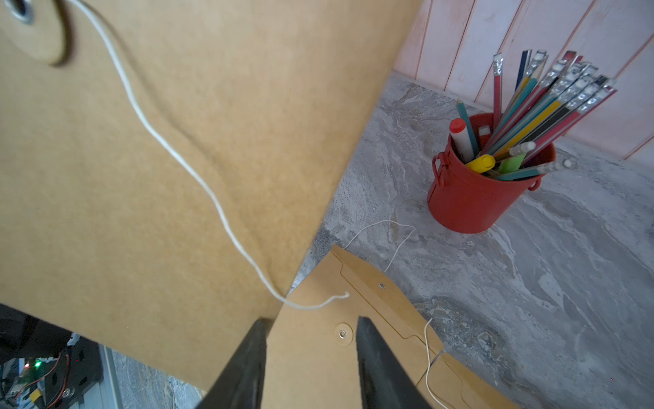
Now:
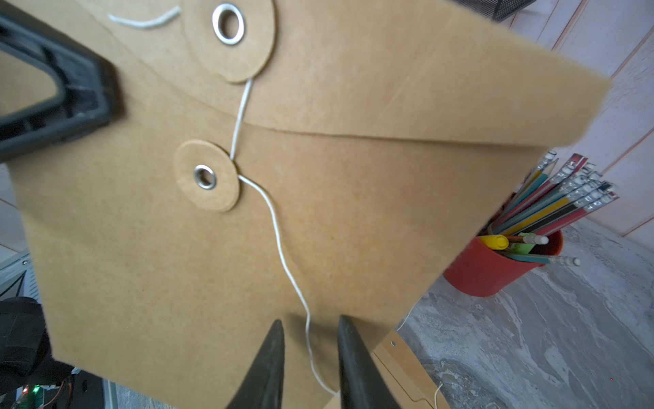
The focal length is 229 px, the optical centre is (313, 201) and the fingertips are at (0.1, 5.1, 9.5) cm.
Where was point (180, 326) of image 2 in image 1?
[90, 253]
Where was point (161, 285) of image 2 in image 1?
[51, 197]
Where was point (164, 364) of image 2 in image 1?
[93, 302]
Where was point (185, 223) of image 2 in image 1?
[33, 93]
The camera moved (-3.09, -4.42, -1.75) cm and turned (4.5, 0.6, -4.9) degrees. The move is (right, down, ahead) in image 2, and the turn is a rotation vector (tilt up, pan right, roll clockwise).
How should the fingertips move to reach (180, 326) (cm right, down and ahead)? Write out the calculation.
Match in image 1: (90, 253)
Lens distortion: small
Corrected for the turn = (90, 253) rotated by (-4.5, -0.6, 4.9) degrees = (77, 253)
Parallax in x = 77 - 180 = -103 px
Pixels from centre = 77 - 313 = -236 px
Depth = (focal length * move right - pixels from centre * move ahead) / parallax = (229 * (-3.09) - (-236) * (-1.75)) / (-103) = (-707.61 - 413) / (-103) = -1120.61 / (-103) = 10.9 cm
Right of the camera ~ -6.4 cm
Down from the camera ~ 5.5 cm
Offset = (right, down, depth) - fingertips = (-6.4, 5.5, 10.9) - (0.1, 5.1, 9.5) = (-6.5, 0.4, 1.4) cm
Would closing now pinch that exact spot? no
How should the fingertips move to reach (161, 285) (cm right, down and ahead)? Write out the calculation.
Match in image 1: (51, 197)
Lens distortion: small
Corrected for the turn = (51, 197) rotated by (-4.5, -0.6, 4.9) degrees = (47, 192)
Parallax in x = 47 - 161 = -114 px
Pixels from centre = 47 - 313 = -266 px
Depth = (focal length * move right - pixels from centre * move ahead) / parallax = (229 * (-3.09) - (-266) * (-1.75)) / (-114) = (-707.61 - 465.5) / (-114) = -1173.11 / (-114) = 10.3 cm
Right of the camera ~ -6.8 cm
Down from the camera ~ 3.5 cm
Offset = (right, down, depth) - fingertips = (-6.8, 3.5, 10.3) - (0.1, 5.1, 9.5) = (-6.9, -1.6, 0.8) cm
Would closing now pinch that exact spot? no
